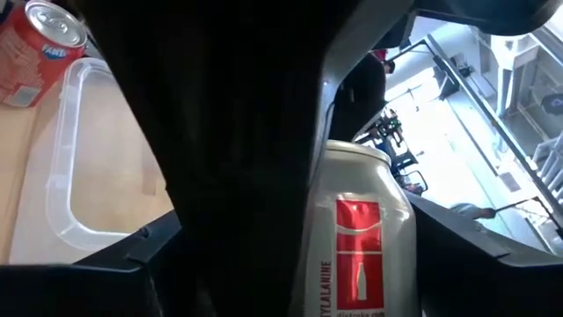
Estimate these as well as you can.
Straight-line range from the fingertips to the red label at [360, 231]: 3.8 cm.
